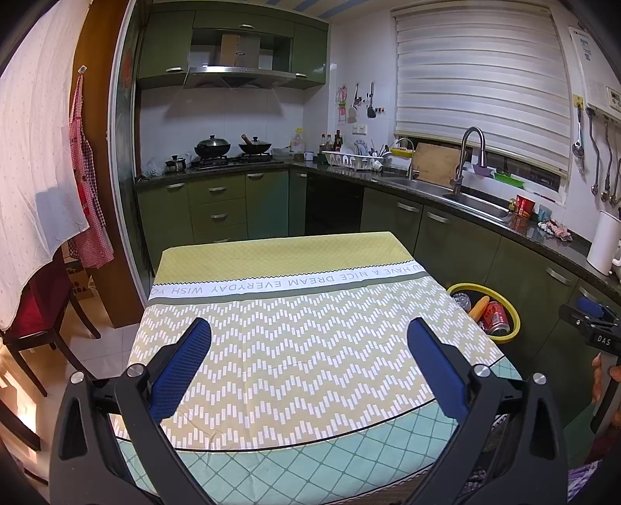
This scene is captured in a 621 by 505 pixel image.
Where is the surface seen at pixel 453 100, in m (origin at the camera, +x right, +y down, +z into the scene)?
(1.000, -1.057, 1.162)

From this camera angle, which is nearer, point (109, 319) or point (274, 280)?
point (274, 280)

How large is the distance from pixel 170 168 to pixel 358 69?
1.842 m

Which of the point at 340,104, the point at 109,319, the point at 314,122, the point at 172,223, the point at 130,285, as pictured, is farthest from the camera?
the point at 314,122

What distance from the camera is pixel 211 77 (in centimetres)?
144.5

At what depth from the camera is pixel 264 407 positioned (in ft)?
0.781

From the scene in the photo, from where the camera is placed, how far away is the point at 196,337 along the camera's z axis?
0.097 metres

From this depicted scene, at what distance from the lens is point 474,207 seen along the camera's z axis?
2.985ft

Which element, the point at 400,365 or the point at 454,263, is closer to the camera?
the point at 400,365

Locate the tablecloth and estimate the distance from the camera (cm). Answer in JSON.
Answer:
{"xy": [311, 350], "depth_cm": 32.7}

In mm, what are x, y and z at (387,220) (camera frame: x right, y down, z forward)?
(424, -183, 1228)

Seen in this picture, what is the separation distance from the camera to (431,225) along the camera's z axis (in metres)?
1.002

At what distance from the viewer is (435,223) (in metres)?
0.982

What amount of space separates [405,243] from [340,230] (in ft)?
1.740

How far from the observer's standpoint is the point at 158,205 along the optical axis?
1472 mm

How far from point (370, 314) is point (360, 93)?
2062 millimetres

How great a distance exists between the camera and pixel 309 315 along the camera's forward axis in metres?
0.397

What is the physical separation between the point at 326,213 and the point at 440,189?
2.641 feet

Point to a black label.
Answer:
[604, 339]
